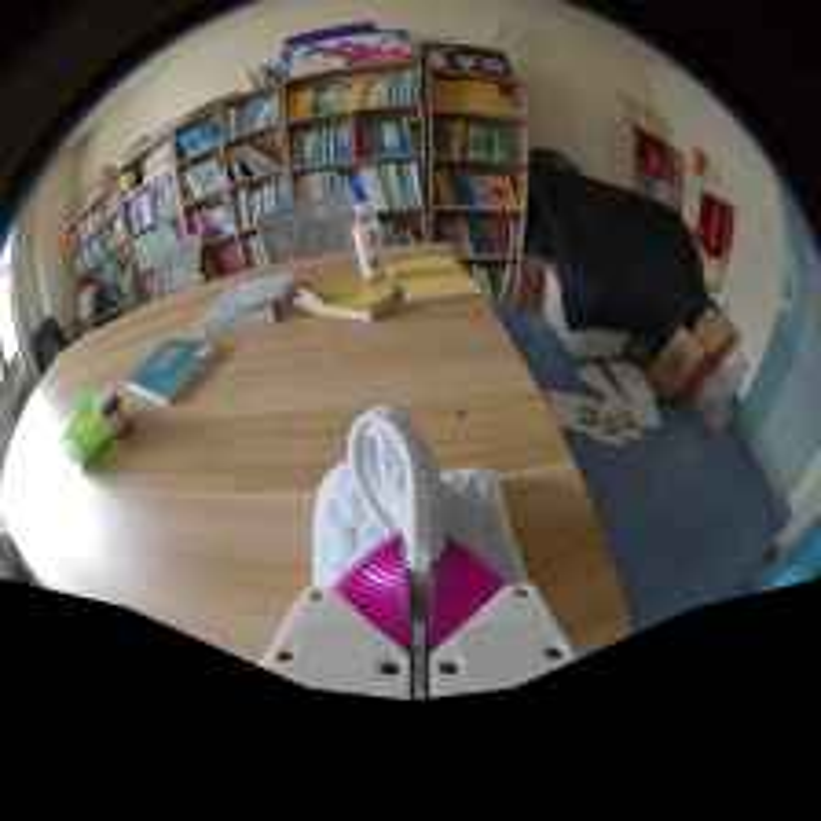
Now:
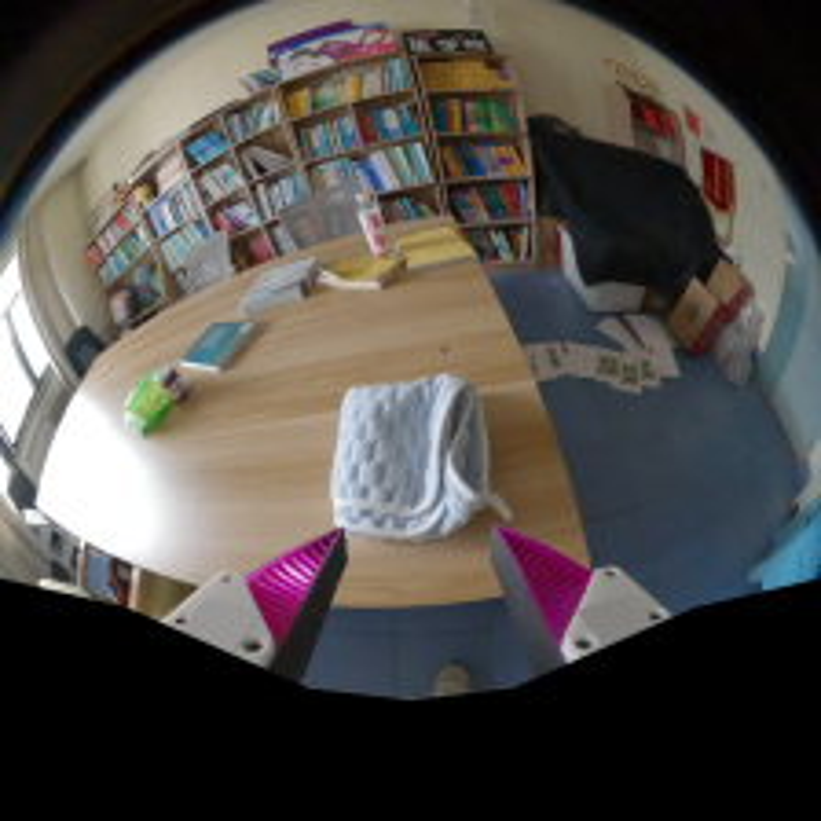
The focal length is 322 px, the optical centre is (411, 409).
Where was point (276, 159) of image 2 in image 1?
[265, 162]
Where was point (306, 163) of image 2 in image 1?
[293, 170]
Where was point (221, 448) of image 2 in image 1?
[166, 517]
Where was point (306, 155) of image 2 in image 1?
[295, 162]
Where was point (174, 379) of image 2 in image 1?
[115, 407]
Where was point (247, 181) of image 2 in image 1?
[230, 183]
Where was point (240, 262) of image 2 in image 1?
[209, 271]
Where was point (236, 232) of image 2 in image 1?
[209, 238]
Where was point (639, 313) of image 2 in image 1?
[620, 361]
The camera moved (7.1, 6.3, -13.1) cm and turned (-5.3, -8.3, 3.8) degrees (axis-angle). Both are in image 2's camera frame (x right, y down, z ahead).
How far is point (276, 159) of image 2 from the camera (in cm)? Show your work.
Match in image 1: (265, 162)
Lens distortion: too large to triangulate
Depth by eye ≈ 141.6 cm
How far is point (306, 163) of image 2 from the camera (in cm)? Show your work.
Match in image 1: (293, 170)
Lens distortion: too large to triangulate
Depth by eye ≈ 147.6 cm
